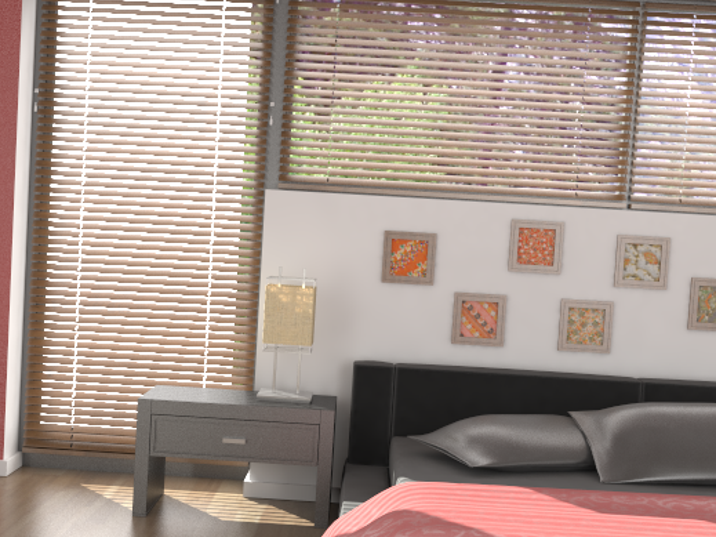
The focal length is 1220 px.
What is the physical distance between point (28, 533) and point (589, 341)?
220 centimetres

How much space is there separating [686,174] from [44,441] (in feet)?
9.35

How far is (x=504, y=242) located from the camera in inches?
186

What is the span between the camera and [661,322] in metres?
4.73

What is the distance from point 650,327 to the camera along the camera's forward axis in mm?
4734

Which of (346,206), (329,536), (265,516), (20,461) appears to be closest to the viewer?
(329,536)

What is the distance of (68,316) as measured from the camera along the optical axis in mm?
5027

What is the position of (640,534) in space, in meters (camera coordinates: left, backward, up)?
(-0.69, -2.96, -0.65)

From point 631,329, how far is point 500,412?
63 centimetres

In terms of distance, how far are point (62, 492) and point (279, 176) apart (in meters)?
1.52

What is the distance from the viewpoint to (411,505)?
316 cm

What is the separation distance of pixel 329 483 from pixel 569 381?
981mm

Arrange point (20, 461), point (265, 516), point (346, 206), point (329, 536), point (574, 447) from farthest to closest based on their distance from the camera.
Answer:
point (20, 461) > point (346, 206) > point (265, 516) > point (574, 447) > point (329, 536)

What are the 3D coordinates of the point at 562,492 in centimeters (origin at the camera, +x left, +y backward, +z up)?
(-59, -350, -64)

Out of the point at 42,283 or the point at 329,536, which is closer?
the point at 329,536

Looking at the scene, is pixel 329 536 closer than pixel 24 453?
Yes

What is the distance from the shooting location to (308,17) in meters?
5.04

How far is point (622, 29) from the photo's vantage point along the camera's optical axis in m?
4.99

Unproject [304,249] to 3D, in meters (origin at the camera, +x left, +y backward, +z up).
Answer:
(0.21, -4.73, 0.07)

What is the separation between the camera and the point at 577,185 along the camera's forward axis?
5.06 meters

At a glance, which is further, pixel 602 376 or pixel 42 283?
pixel 42 283

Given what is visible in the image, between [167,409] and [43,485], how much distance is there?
78cm

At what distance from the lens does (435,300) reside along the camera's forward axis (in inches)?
186
